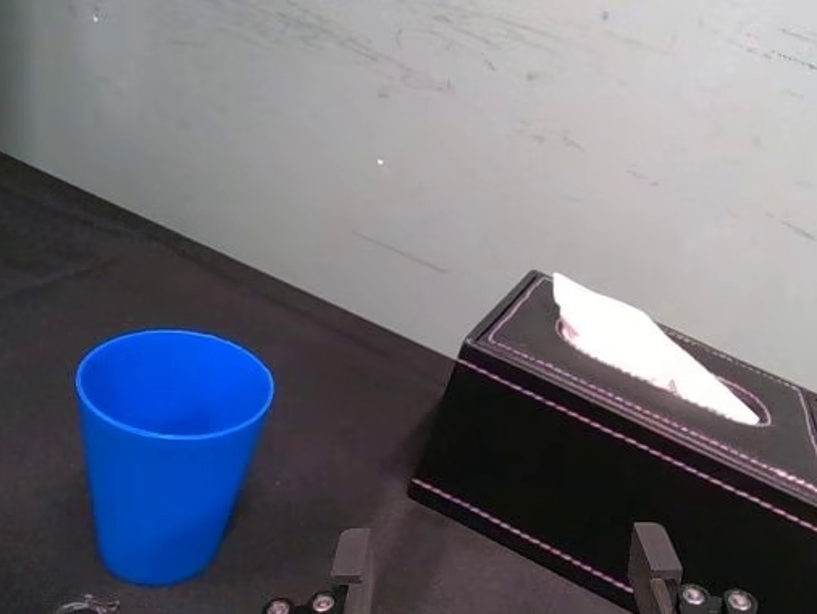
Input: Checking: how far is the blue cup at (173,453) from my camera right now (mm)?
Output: Approx. 198mm.
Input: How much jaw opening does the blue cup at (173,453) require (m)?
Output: Approx. 0.055m.
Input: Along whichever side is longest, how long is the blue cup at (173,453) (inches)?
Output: Approx. 3.7in.
